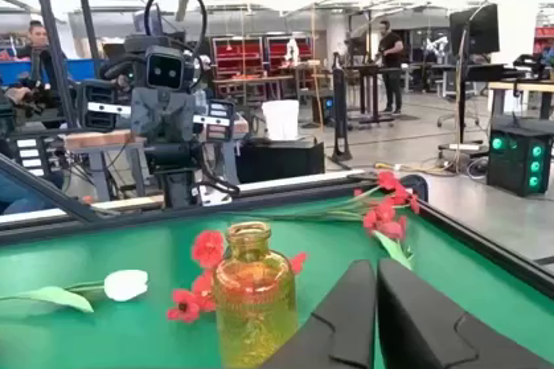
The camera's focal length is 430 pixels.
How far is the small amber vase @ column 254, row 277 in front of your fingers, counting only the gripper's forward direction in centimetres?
about 17.4 cm

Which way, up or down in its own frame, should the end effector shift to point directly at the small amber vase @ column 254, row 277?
down

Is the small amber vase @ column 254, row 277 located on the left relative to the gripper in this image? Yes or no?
yes

